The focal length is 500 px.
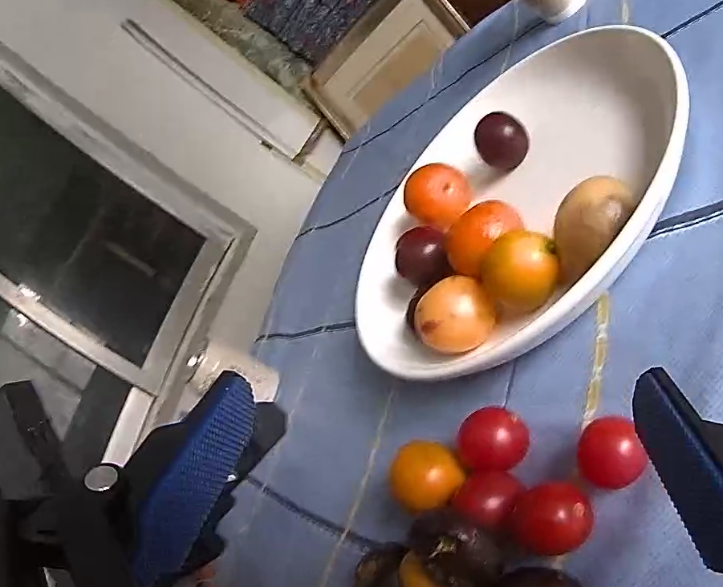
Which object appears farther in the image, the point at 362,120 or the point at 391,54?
the point at 362,120

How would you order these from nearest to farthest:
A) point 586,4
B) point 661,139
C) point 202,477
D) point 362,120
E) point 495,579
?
point 202,477 → point 495,579 → point 661,139 → point 586,4 → point 362,120

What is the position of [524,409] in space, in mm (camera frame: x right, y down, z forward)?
(74, 56, 218)

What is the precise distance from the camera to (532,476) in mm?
194

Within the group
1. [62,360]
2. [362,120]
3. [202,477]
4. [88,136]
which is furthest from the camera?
[362,120]

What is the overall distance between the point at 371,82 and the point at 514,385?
1.442 metres

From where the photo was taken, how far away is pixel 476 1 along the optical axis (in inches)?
45.80

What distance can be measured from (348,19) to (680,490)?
5.603ft

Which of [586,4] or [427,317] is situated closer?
[427,317]

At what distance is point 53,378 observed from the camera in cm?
125.5

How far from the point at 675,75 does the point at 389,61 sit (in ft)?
4.444

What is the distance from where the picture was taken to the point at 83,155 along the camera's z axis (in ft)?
4.514

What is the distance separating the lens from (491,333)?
9.62 inches

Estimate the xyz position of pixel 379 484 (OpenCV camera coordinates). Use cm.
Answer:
(0.7, 11.6, 28.4)

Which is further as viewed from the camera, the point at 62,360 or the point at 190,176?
the point at 190,176

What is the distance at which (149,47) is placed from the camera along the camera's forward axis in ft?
4.711

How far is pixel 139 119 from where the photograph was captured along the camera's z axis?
1.414 meters

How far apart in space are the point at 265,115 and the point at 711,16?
1.585m

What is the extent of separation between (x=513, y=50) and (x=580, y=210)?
0.346 m

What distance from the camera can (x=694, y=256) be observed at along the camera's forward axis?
17.2cm

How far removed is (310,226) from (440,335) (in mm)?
493

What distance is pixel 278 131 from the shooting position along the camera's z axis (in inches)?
64.91

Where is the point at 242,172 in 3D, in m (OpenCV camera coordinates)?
(-0.402, -0.388, 1.575)
